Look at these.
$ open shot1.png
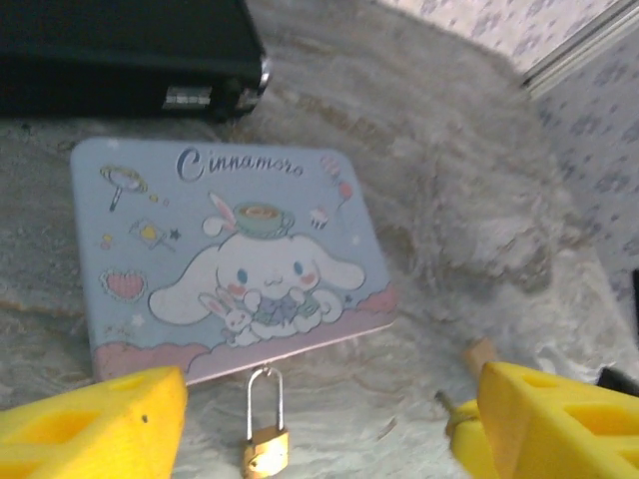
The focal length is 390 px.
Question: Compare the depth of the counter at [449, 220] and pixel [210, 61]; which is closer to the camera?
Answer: pixel [210, 61]

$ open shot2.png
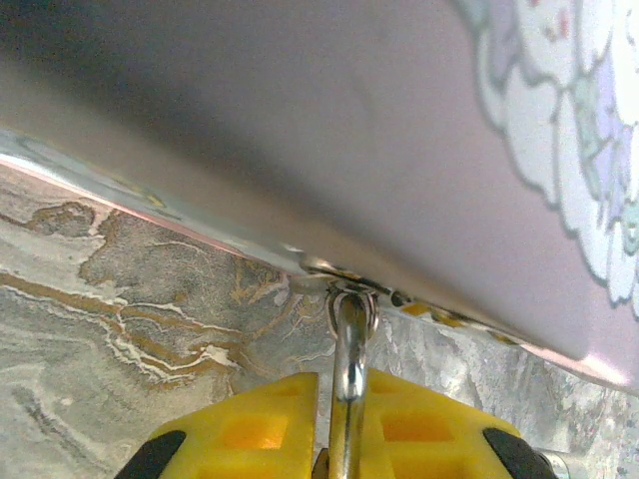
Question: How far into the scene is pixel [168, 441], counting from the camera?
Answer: approximately 2.3 inches

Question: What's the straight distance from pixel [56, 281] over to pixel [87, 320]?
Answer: approximately 0.4 inches

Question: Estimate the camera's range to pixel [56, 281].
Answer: approximately 2.8 inches

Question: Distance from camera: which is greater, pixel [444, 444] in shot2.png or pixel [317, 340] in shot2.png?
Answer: pixel [317, 340] in shot2.png

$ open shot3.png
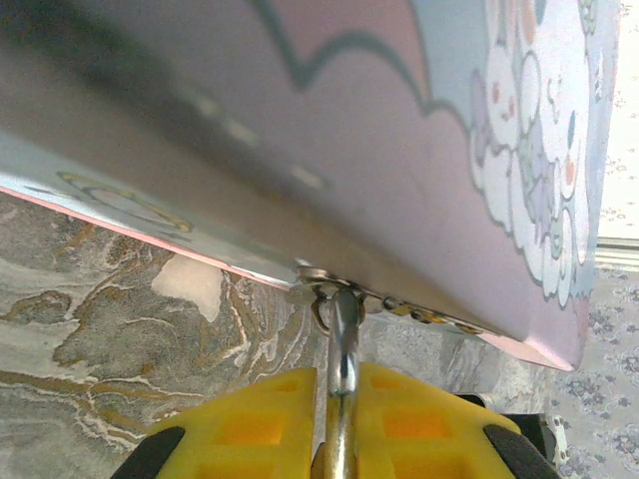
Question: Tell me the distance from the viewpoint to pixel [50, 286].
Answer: approximately 3.0 inches

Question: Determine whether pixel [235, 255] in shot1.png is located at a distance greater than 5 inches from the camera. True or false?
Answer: true

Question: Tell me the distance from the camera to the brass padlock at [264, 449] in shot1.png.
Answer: approximately 9.3 inches

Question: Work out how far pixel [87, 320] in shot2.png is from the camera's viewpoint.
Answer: approximately 3.0 inches

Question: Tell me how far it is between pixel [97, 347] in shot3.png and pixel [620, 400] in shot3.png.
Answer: approximately 28.2 inches

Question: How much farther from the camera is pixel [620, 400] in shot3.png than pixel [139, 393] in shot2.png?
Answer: 19.0 inches

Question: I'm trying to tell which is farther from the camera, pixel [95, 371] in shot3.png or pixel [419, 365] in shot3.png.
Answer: pixel [419, 365] in shot3.png

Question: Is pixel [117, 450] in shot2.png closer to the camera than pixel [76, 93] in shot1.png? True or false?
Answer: true

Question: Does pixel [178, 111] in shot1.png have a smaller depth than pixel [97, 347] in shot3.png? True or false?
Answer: false

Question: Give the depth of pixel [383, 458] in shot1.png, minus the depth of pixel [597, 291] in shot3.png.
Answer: -14.4 inches

